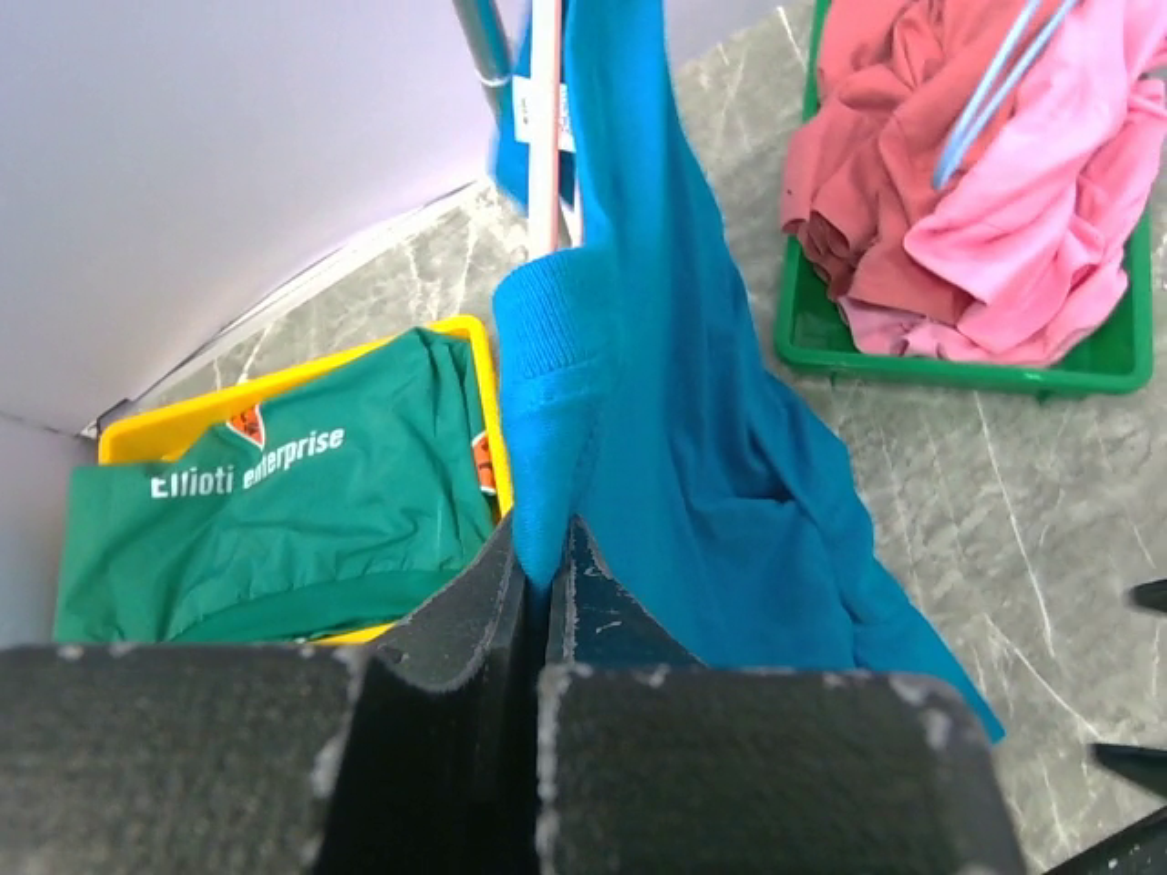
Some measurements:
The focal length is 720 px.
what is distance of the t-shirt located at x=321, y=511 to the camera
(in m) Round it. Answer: It's 0.59 meters away.
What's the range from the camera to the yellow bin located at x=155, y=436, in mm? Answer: It's 646 millimeters away.
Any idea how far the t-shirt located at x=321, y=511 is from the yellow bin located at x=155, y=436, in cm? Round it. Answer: It's about 19 centimeters.
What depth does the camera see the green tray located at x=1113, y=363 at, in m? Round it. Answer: Maybe 0.50 meters.
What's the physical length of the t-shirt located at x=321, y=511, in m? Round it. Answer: Best guess, 0.36 meters.
